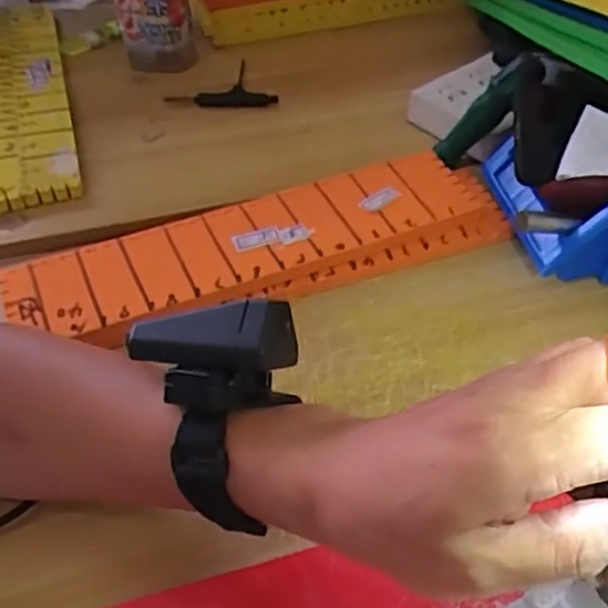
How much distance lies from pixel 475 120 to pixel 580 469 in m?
0.406

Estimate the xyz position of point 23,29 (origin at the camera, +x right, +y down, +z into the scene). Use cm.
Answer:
(-31.2, -30.6, 79.5)

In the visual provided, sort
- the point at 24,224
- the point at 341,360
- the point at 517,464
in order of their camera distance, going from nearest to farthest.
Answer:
the point at 517,464
the point at 341,360
the point at 24,224

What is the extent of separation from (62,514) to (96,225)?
24.9cm

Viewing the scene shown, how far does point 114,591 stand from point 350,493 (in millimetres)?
192

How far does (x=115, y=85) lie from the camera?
70.8 cm

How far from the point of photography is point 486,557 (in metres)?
0.230

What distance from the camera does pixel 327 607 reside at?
363 mm

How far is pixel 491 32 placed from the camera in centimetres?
69.9

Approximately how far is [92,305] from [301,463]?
10.01 inches

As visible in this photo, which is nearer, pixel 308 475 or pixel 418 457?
pixel 418 457

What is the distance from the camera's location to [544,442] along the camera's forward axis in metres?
0.217

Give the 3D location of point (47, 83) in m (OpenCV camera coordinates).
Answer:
(-0.253, -0.217, 0.702)

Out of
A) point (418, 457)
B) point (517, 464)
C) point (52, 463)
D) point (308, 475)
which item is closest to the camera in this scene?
point (517, 464)

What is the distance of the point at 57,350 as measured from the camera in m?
0.359

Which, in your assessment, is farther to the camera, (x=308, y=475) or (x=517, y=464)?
(x=308, y=475)

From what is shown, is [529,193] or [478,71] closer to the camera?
[529,193]

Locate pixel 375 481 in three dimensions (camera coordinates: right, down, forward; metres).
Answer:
(0.026, 0.063, 0.249)

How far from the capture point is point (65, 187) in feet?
1.899

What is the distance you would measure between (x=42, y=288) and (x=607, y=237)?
0.385m

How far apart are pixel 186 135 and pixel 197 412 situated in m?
0.426

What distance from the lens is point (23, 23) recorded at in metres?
0.801

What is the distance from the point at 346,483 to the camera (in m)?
0.260
